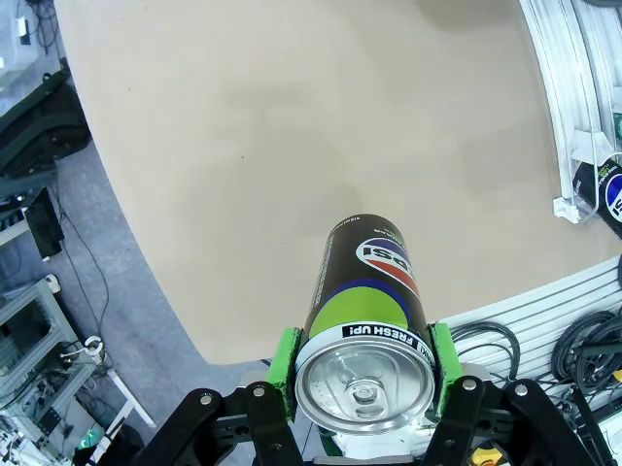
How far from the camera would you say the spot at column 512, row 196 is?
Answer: 34.0 cm.
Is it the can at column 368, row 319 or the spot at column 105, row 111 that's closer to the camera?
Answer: The can at column 368, row 319.
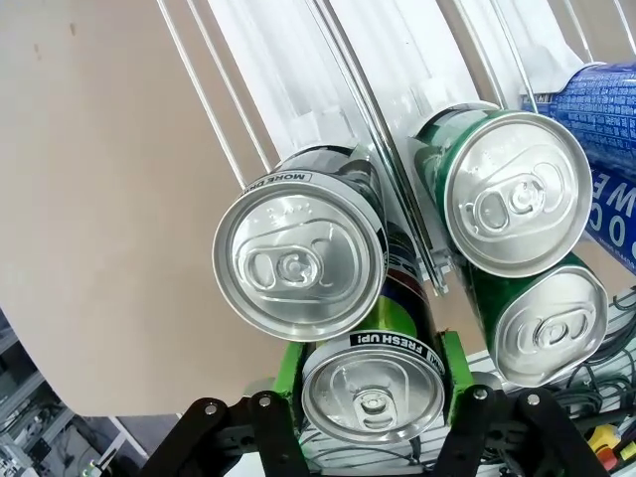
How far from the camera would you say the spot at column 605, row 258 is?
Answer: 23.6 cm.
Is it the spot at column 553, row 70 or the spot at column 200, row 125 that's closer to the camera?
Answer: The spot at column 553, row 70.
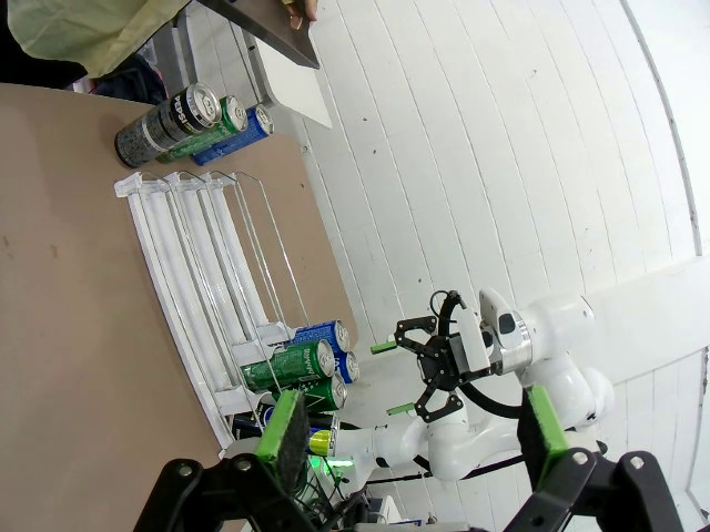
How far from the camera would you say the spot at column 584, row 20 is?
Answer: 148.9 cm.
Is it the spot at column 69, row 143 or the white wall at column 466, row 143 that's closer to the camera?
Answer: The spot at column 69, row 143.
